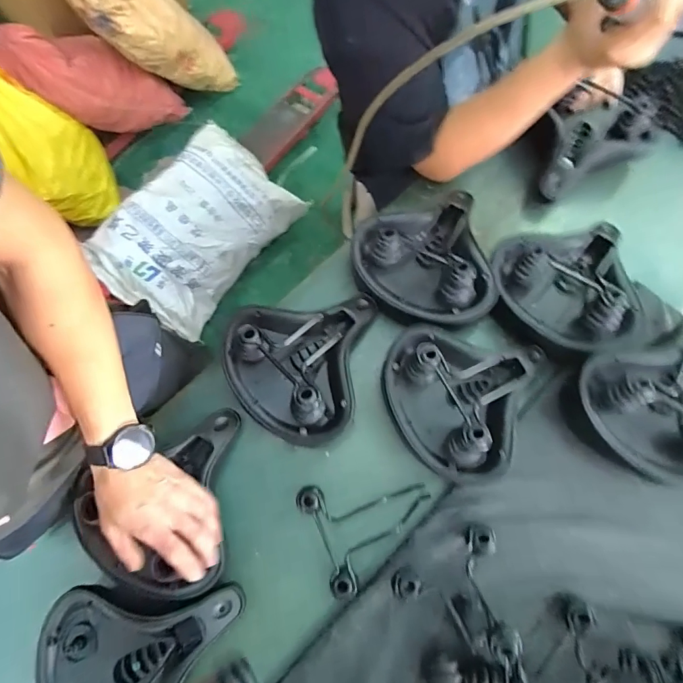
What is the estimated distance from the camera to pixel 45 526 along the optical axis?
0.544m

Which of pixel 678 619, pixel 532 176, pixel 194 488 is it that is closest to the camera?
pixel 194 488

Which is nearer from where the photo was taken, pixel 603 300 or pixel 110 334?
pixel 110 334

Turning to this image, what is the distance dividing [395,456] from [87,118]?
150.6 centimetres

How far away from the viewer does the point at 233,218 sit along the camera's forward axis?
4.608ft

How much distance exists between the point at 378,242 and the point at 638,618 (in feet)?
2.103

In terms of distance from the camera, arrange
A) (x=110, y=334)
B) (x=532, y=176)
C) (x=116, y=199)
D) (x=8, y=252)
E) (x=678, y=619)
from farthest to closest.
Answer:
(x=116, y=199) → (x=532, y=176) → (x=678, y=619) → (x=110, y=334) → (x=8, y=252)

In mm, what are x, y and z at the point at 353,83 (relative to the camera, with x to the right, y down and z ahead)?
(20, -426, 692)

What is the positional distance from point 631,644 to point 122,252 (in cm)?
147.0

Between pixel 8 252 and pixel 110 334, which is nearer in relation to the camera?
pixel 8 252

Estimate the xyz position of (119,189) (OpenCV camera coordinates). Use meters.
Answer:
(-0.855, -0.584, 1.616)

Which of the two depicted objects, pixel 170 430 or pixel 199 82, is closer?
pixel 170 430

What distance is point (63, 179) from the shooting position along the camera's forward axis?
131.7cm

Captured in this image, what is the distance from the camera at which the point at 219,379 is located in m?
0.683

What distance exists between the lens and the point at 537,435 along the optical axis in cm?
66.5

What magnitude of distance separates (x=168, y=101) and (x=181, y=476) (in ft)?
4.924

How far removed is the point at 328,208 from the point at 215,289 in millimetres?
519

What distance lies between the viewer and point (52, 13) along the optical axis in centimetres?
147.2

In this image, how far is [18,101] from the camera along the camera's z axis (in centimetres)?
118.4

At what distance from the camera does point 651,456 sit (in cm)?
60.4

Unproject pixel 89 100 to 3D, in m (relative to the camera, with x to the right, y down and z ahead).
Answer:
(-0.792, -0.759, 1.320)

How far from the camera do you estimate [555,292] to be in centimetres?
67.9

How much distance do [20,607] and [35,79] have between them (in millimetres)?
1385
